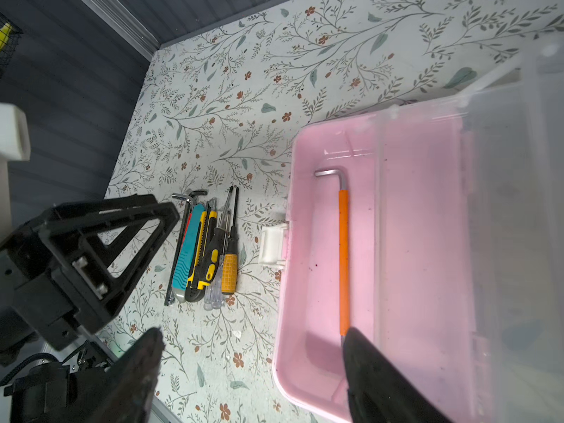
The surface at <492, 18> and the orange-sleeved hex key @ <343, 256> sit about 30.7 centimetres from each other.
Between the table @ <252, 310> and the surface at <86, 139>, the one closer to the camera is the table @ <252, 310>.
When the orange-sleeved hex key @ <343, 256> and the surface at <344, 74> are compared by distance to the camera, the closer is the orange-sleeved hex key @ <343, 256>.
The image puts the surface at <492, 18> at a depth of 30.0 centimetres.
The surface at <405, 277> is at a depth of 27.1 centimetres.
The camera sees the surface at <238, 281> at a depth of 35.7 centimetres.
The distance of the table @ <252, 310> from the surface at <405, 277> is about 19.6 centimetres.
